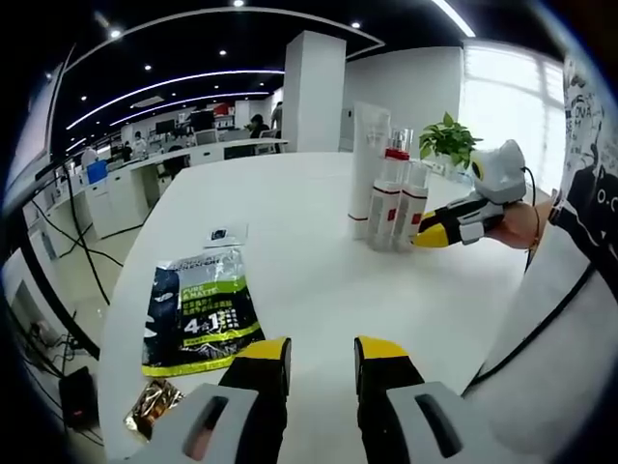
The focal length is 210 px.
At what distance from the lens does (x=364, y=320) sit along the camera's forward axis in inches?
6.62

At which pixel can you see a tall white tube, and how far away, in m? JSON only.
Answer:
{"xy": [368, 164], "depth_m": 0.233}

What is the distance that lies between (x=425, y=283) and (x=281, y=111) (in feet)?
11.971

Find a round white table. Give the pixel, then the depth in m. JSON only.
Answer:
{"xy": [319, 280], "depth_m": 0.210}

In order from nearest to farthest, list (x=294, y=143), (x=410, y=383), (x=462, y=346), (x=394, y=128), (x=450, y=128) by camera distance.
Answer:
(x=410, y=383)
(x=462, y=346)
(x=394, y=128)
(x=450, y=128)
(x=294, y=143)

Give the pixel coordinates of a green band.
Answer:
[224,286]

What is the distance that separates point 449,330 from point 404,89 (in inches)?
124.32

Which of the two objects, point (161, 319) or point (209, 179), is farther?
point (209, 179)

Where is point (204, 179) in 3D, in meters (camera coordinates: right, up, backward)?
(-0.374, 0.214, -0.568)

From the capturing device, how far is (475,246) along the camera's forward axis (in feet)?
0.956

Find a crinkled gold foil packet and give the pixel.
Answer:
(154, 404)

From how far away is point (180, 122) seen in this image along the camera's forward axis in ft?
11.357

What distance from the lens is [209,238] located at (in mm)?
269

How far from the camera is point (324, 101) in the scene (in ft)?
7.546

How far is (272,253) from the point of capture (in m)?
0.247

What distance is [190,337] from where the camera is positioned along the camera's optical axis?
0.134 meters

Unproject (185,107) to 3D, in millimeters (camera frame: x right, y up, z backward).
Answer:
(-3634, 3746, -3745)

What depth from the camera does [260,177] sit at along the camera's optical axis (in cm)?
56.1

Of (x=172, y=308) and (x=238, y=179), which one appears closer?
(x=172, y=308)

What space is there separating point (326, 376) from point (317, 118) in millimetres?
2915

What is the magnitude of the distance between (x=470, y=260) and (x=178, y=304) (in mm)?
392
